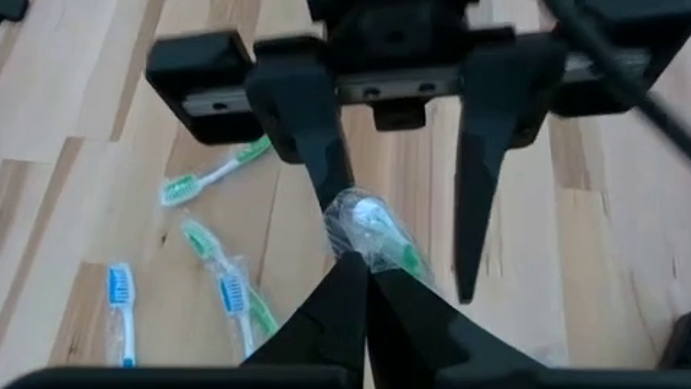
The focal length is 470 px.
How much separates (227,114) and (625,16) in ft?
0.472

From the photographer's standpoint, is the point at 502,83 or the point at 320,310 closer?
the point at 320,310

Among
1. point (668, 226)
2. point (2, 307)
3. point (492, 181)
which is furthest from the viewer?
point (668, 226)

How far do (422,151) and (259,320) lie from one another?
0.606 feet

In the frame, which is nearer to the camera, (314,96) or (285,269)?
(314,96)

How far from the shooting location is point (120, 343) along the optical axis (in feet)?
1.020

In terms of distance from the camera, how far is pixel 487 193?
147 mm

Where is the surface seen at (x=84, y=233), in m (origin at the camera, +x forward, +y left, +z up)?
(0.338, 0.195, -0.029)

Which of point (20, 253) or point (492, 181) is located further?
point (20, 253)

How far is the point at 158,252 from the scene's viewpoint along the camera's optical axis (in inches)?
13.29

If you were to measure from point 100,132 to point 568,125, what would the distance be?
0.391 m

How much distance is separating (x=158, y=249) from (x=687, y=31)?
32.1 centimetres

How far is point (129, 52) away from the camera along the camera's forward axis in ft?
1.324

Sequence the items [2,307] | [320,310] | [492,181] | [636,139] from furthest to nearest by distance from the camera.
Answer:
[636,139] > [2,307] > [492,181] > [320,310]

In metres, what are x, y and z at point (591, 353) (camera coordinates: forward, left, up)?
(0.335, -0.171, -0.110)

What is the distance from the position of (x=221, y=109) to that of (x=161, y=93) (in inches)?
0.93

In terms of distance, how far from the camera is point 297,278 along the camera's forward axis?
338 millimetres

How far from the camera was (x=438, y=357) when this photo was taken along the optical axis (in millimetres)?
62

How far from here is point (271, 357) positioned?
2.37 inches

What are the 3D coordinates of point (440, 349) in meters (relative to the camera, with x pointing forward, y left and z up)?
(0.064, -0.013, -0.021)

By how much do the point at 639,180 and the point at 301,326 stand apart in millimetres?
405

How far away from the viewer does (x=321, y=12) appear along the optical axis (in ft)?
0.540

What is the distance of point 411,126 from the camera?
20.8 cm
